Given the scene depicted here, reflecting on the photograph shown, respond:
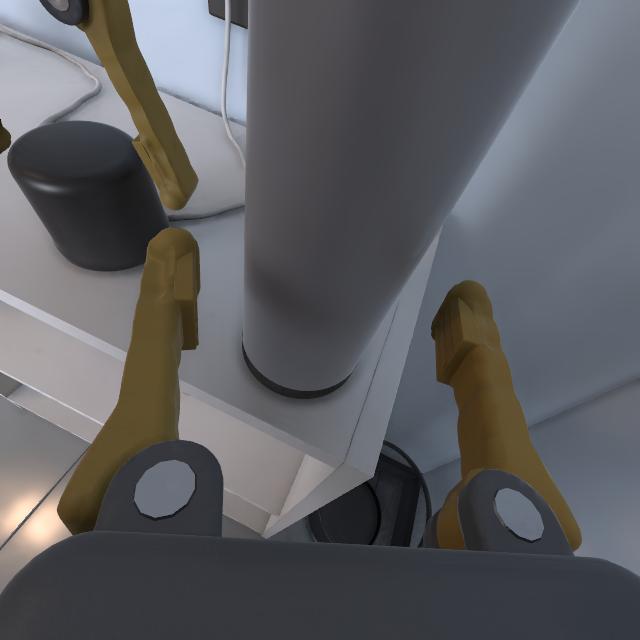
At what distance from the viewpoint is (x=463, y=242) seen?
392 mm

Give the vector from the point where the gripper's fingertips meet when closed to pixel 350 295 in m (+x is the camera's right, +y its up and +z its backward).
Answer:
(0.008, -0.006, 0.020)

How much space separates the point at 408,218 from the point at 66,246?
8.60 inches

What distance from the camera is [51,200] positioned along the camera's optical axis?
0.173 metres

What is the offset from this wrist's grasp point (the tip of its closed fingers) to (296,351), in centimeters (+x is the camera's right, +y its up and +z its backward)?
(-1.3, -3.0, -1.3)

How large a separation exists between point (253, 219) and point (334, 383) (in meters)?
0.107

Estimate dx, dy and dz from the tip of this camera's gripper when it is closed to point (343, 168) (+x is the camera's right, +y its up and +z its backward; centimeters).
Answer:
(0.3, 2.2, 5.7)

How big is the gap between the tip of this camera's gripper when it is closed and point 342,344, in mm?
29

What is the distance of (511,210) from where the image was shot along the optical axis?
34.6 cm

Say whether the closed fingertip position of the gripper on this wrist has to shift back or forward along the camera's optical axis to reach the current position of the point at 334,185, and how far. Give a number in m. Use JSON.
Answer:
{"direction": "back", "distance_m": 0.053}

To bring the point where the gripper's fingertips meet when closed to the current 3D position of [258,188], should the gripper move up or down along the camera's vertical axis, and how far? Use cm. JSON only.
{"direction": "up", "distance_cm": 2.6}

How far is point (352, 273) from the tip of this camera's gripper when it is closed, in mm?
30

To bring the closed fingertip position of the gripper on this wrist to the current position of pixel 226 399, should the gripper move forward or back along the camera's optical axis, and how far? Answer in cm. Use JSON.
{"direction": "forward", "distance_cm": 5.0}

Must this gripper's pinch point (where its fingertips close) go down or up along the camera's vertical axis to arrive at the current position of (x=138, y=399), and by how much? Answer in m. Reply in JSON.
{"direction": "down", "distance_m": 0.032}

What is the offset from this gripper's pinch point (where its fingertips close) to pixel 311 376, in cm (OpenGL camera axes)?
(-0.7, -4.5, -3.2)

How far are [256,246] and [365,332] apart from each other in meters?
0.061

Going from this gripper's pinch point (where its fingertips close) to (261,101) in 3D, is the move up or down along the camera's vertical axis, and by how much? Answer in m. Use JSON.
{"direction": "up", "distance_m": 0.040}

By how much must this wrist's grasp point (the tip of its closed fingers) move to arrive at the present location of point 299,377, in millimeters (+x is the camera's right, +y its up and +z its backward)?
(-13, -46, -33)

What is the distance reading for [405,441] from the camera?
0.835 meters

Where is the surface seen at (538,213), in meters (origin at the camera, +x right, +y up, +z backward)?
(0.231, 0.113, -0.338)
